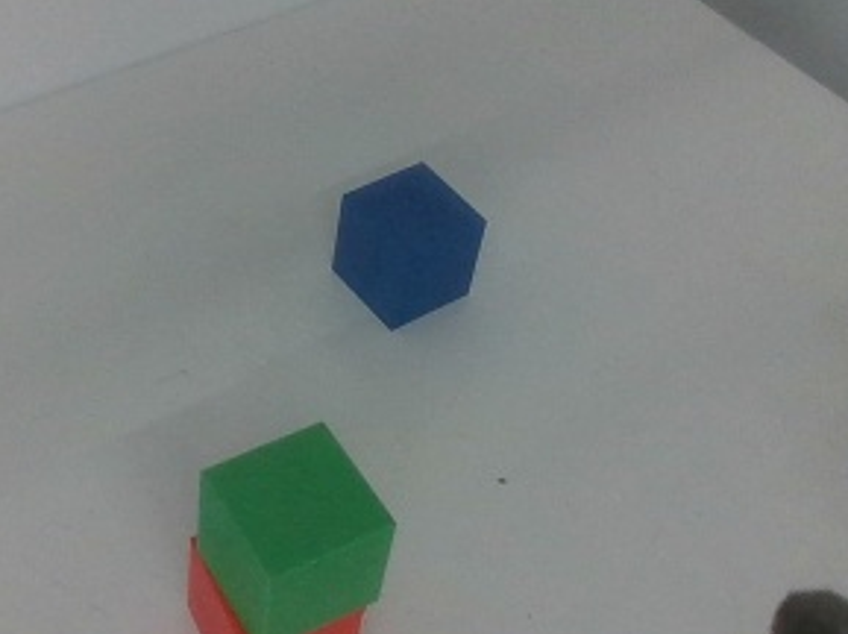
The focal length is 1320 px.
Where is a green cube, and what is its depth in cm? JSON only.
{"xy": [294, 518], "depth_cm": 44.5}
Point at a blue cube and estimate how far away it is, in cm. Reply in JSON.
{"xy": [412, 230], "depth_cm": 61.0}
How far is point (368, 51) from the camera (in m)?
0.766
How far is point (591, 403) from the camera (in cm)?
60.8
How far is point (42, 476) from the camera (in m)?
0.568
